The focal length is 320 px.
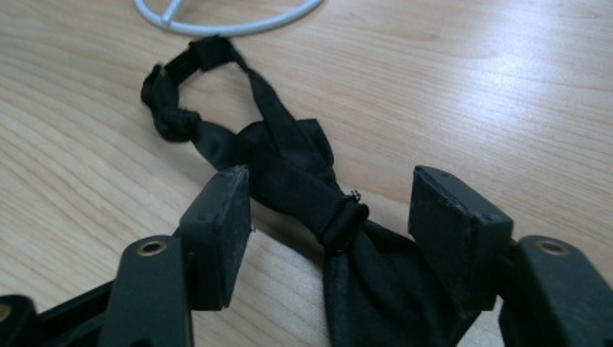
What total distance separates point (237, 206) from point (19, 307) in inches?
1.75

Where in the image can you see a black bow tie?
[304,180]

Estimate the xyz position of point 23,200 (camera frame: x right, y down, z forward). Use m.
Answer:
(-0.114, 0.011, 0.127)

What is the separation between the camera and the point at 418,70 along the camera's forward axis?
16.2cm

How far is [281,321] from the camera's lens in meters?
0.099

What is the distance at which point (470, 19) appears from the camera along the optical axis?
0.185 meters

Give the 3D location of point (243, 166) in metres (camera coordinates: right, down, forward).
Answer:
(-0.018, -0.002, 0.094)

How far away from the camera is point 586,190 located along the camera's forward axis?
121 millimetres

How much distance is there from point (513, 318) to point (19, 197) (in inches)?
6.78

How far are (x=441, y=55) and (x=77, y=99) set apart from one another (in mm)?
191

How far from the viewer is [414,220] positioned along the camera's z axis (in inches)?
3.67

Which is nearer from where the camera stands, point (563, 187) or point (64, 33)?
point (563, 187)

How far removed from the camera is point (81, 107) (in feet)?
0.508

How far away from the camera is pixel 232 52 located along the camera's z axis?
0.170 metres

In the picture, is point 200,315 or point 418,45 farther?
point 418,45

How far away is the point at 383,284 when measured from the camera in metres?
0.084

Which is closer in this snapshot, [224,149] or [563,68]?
[224,149]

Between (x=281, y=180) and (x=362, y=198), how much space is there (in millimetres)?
41
